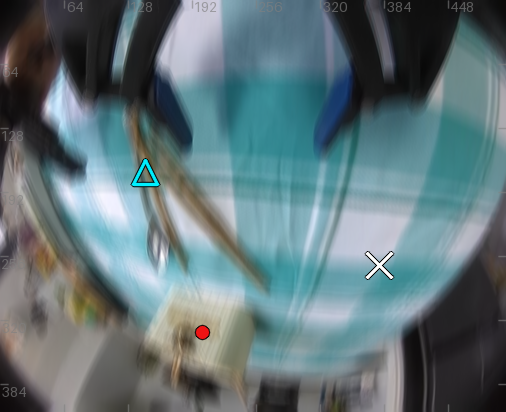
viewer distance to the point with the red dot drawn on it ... 24 cm
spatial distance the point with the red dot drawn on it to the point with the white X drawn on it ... 27 cm
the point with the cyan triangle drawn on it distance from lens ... 19 cm
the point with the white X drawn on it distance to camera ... 19 cm
